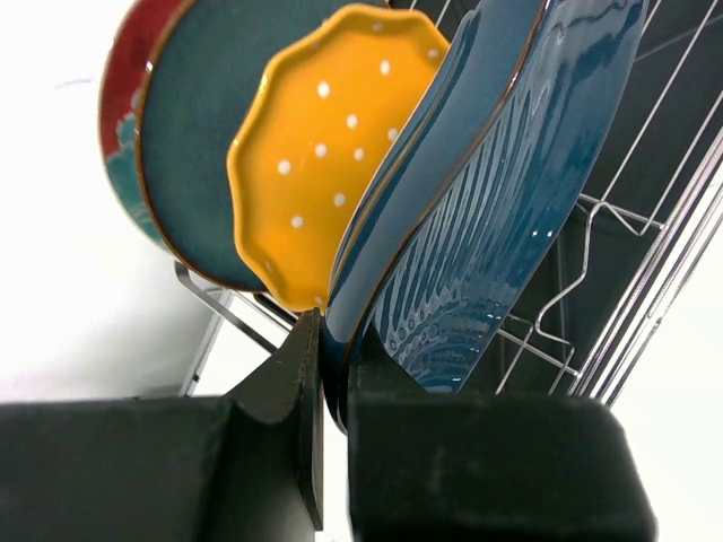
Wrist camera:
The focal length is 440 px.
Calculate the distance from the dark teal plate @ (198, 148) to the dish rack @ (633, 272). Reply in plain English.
Roughly 279 mm.
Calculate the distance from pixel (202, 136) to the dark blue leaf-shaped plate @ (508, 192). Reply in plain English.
Roughly 179 mm.
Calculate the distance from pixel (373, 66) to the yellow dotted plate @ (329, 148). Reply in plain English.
Roughly 55 mm.
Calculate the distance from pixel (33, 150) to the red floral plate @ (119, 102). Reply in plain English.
Roughly 214 mm.
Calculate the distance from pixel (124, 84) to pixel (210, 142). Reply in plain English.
Roughly 52 mm.
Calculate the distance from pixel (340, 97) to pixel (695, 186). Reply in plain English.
Roughly 224 mm.
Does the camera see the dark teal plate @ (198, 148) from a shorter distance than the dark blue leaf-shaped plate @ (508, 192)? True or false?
False
